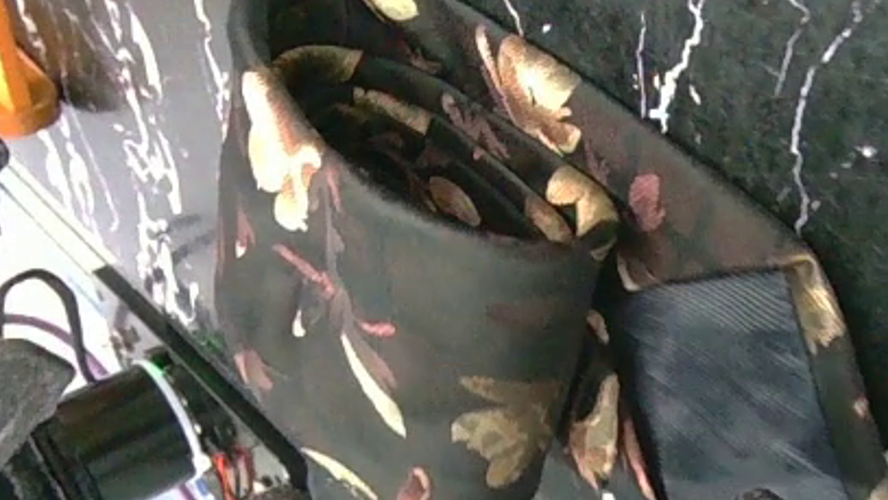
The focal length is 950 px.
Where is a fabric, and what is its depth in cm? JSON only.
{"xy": [487, 252], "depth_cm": 14.5}
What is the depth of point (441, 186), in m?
0.199
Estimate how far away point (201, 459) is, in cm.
44.8
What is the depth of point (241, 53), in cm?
16.6
